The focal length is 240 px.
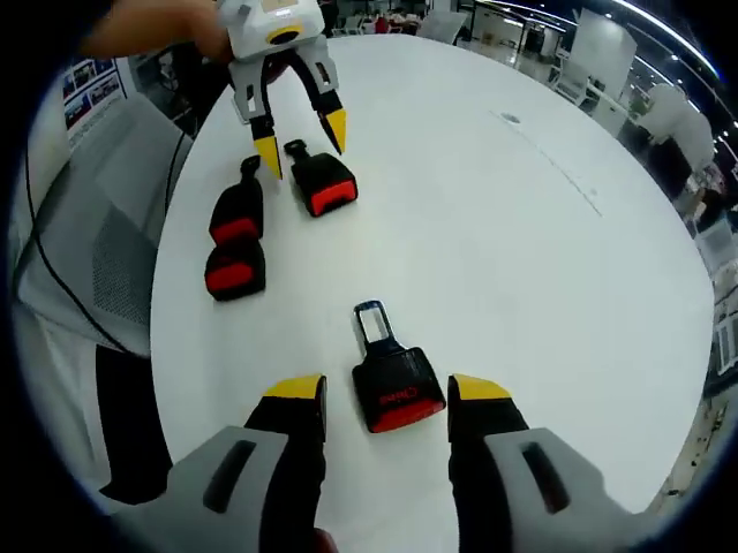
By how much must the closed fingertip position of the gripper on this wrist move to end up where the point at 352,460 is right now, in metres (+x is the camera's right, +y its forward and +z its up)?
(-0.020, 0.005, -0.062)

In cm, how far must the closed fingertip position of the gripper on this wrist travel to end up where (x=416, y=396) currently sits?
2.3

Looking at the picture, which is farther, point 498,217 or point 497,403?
point 498,217

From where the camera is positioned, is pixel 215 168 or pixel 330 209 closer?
pixel 330 209

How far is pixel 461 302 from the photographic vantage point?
0.191 meters

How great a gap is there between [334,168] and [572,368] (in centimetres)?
29.6

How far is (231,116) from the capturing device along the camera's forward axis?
15.48 inches

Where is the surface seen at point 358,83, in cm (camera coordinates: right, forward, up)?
(-4.1, 42.6, 43.7)

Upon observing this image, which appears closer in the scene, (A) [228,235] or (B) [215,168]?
(A) [228,235]

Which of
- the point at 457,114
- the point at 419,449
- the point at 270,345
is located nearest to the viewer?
the point at 419,449

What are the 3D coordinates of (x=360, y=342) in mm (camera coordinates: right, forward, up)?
(-11, 174, -48)

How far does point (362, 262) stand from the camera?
20.9cm

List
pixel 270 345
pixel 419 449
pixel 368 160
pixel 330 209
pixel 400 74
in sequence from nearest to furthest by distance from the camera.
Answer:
pixel 419 449 < pixel 270 345 < pixel 330 209 < pixel 368 160 < pixel 400 74

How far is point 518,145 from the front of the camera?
0.325m

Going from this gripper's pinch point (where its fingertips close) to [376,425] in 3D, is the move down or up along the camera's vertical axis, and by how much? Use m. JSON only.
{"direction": "down", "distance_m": 0.027}

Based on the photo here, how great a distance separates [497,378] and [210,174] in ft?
1.417

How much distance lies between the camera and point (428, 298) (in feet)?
0.631

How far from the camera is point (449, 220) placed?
23.5 centimetres

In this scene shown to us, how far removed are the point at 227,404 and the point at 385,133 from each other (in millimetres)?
376

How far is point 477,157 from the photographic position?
0.298 meters

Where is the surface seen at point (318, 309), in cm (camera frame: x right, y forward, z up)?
(-4.5, 18.7, -2.5)

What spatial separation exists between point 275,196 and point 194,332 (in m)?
0.170

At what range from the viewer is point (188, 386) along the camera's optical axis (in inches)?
5.75

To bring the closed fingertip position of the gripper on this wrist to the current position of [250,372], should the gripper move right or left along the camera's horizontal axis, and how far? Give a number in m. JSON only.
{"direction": "left", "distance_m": 0.099}

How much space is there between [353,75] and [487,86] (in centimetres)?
34.8

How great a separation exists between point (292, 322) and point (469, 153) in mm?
313

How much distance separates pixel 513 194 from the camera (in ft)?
0.871
